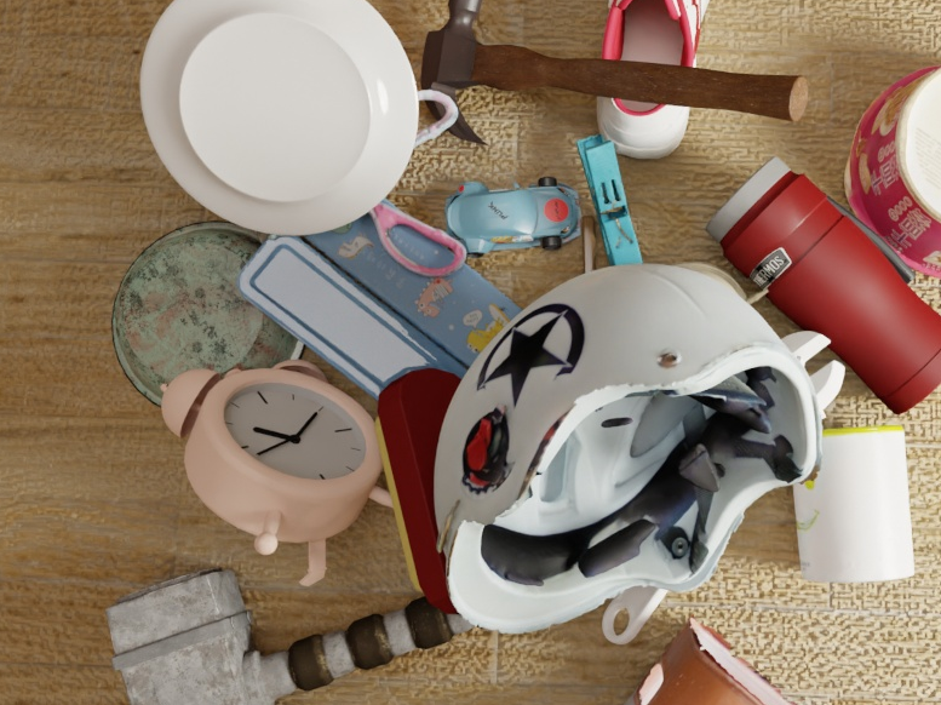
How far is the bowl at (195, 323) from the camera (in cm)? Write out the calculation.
Opposite edges: (132, 385), (290, 333)
Actual span across the view ≈ 12.8 cm
Apparent span = √((290 − 132)² + (385 − 333)²) = 166 px
Focal length ≈ 1110 px
Distance from the camera = focal length × actual span / apparent span = 1110 × 12.8 / 166 = 85.6 cm
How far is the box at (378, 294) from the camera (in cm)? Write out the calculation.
Opposite edges: (280, 236), (459, 376)
Actual span across the view ≈ 17.1 cm
Apparent span = √((459 − 280)² + (376 − 236)²) = 227 px
Distance from the camera = focal length × actual span / apparent span = 1110 × 17.1 / 227 = 83.6 cm
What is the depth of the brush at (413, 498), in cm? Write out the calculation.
Opposite edges: (434, 368), (430, 603)
Actual span across the view ≈ 16.6 cm
Apparent span = √((434 − 430)² + (603 − 368)²) = 235 px
Distance from the camera = focal length × actual span / apparent span = 1110 × 16.6 / 235 = 78.4 cm
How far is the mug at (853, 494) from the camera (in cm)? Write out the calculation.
Opposite edges: (853, 427), (853, 583)
Actual span across the view ≈ 11.2 cm
Apparent span = 583 − 427 = 156 px
Distance from the camera = focal length × actual span / apparent span = 1110 × 11.2 / 156 = 79.7 cm
